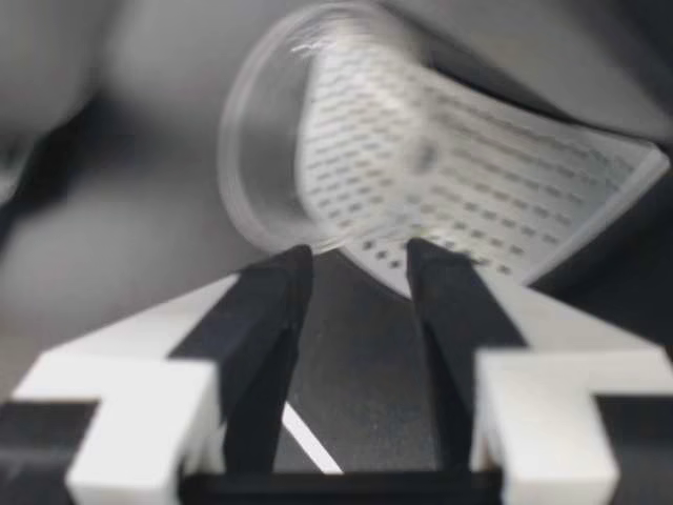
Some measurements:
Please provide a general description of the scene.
The black and white jaws of a gripper extend into the lower part of the view over a dark grey surface. Beyond them are a transparent object with a rounded rim and a pale, curved-edged panel bearing rows of small dark marks. The surroundings are grey and black, and much of the image is blurred.
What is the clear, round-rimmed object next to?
It is next to a pale panel covered with rows of small dark marks.
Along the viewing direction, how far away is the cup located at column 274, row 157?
It's 15.6 in away.
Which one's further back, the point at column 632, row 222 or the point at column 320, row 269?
The point at column 320, row 269 is further away.
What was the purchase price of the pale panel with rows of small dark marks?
The photo cannot show that.
